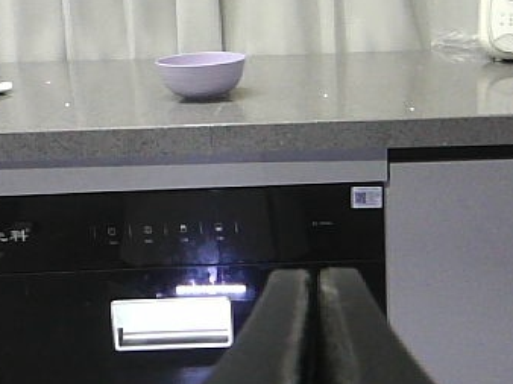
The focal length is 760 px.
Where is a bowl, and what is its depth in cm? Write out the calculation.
Pixel: (193, 76)
Opposite edges: (161, 75), (240, 75)
Size in the image = 240 - 161 = 79 px
Real size ≈ 11.1 cm
Depth = focal length × real size / size in the image = 760 × 11.1 / 79 = 106.8 cm
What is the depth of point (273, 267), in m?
1.02
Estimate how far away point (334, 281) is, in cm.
11.3
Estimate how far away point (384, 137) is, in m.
0.96
